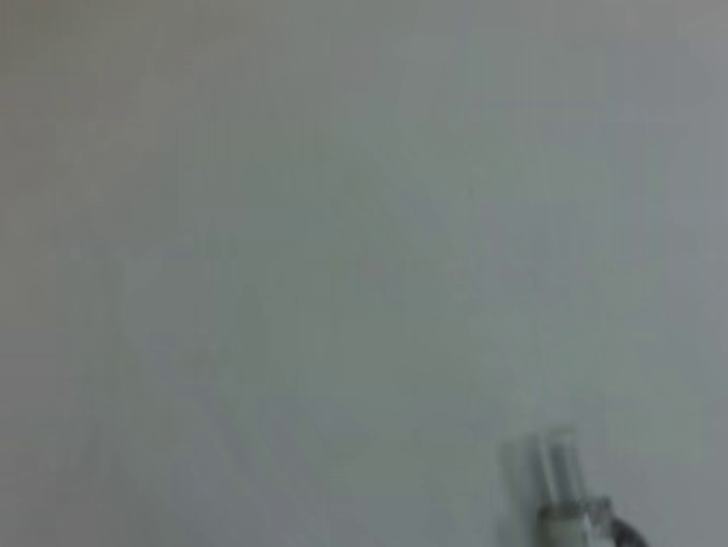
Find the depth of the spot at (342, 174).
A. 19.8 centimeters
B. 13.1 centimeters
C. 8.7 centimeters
A. 19.8 centimeters

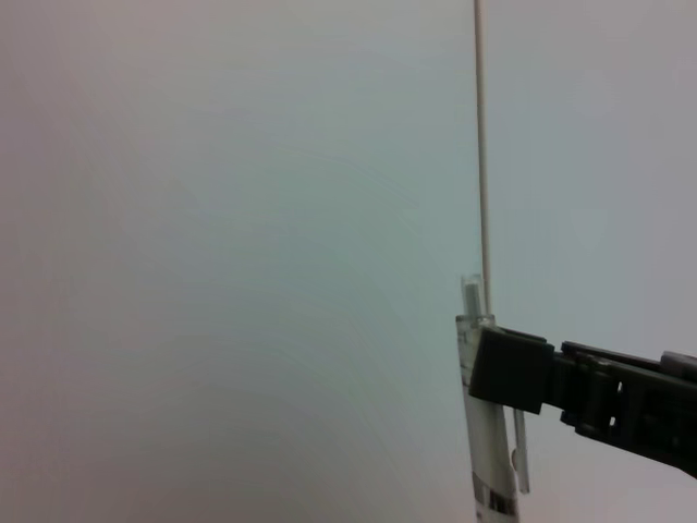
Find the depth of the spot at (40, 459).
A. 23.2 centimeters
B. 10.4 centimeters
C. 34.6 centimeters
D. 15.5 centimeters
C. 34.6 centimeters

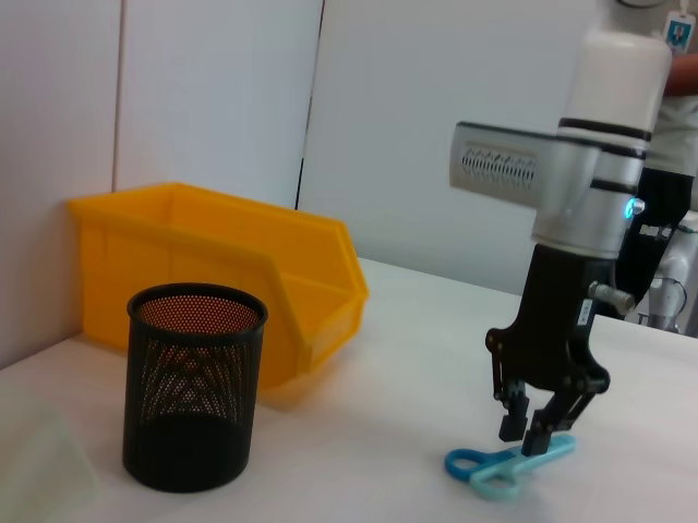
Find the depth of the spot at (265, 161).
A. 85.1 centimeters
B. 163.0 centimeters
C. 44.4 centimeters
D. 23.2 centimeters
A. 85.1 centimeters

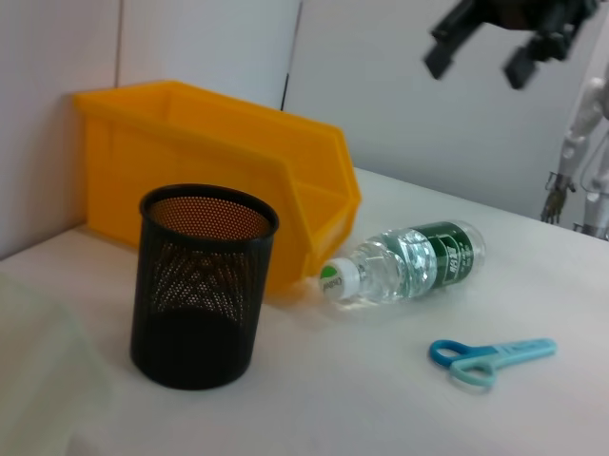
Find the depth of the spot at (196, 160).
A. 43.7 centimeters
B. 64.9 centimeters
A. 43.7 centimeters

